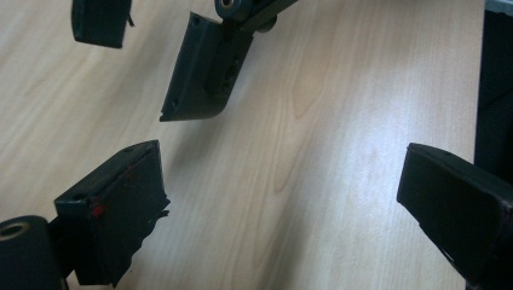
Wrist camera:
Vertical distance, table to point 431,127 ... 0.0 cm.
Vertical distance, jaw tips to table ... 7.4 cm.
